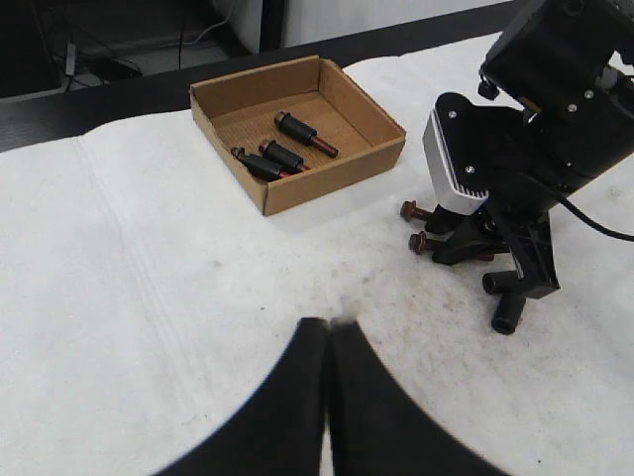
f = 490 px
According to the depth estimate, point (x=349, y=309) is 377 millimetres from the camera.
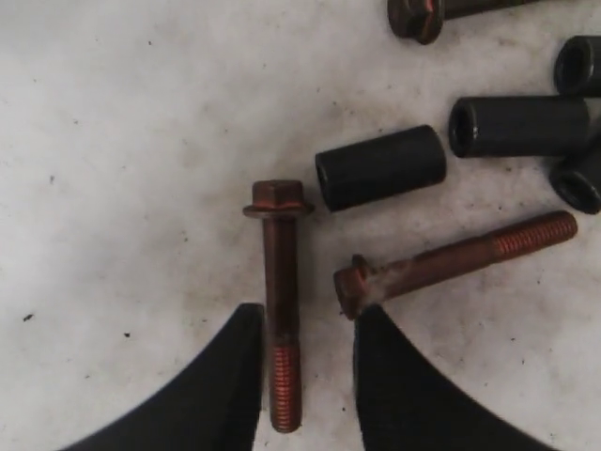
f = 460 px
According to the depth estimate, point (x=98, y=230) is 138 millimetres from the camera.
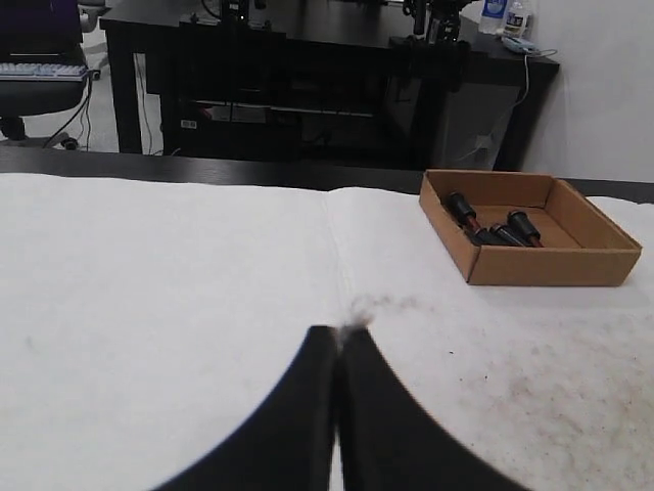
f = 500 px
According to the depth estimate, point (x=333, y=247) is 463 millimetres from the camera.
